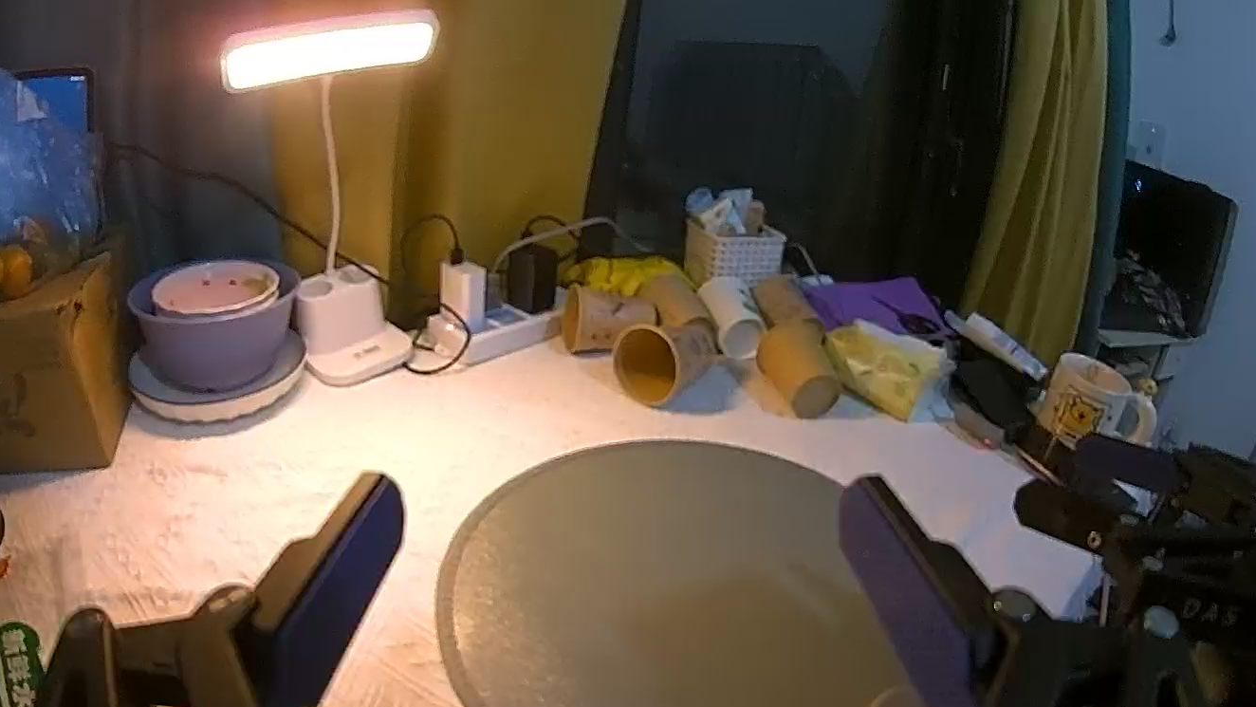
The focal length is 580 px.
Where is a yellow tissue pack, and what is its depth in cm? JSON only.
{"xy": [892, 368], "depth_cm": 52.9}
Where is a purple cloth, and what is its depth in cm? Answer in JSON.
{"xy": [839, 305], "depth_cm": 71.1}
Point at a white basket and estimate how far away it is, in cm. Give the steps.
Position in the image: (749, 257)
Edge pixels: (686, 251), (782, 260)
Size in the image = √((782 - 686)² + (260 - 251)²) = 96 px
Real size ≈ 12.0 cm
Depth = focal length · real size / size in the image = 580 · 12.0 / 96 = 72.5 cm
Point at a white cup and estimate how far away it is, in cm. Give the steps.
Position in the image: (739, 325)
Edge pixels: (718, 277), (750, 358)
Size in the image = √((750 - 718)² + (358 - 277)²) = 87 px
Real size ≈ 9.9 cm
Depth = focal length · real size / size in the image = 580 · 9.9 / 87 = 66.0 cm
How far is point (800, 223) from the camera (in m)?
1.058
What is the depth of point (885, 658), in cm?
26.7
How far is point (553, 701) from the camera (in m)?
0.238
